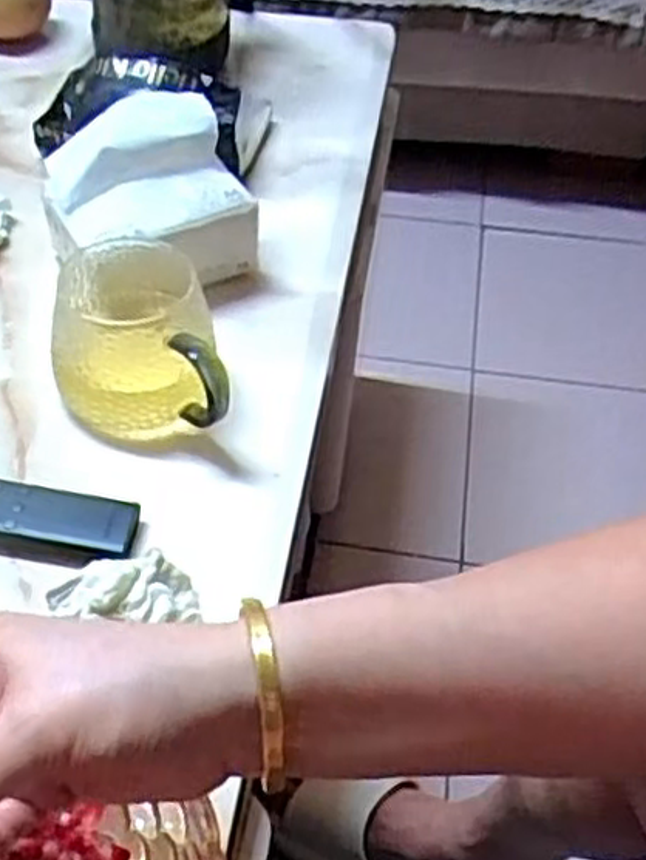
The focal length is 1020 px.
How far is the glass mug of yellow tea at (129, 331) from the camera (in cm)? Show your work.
Opposite edges: (140, 241), (140, 445)
Physical size ≈ 12.0 cm
Size in the image = 445 - 241 = 204 px
Distance = focal length × physical size / size in the image = 1020 × 12.0 / 204 = 60.0 cm
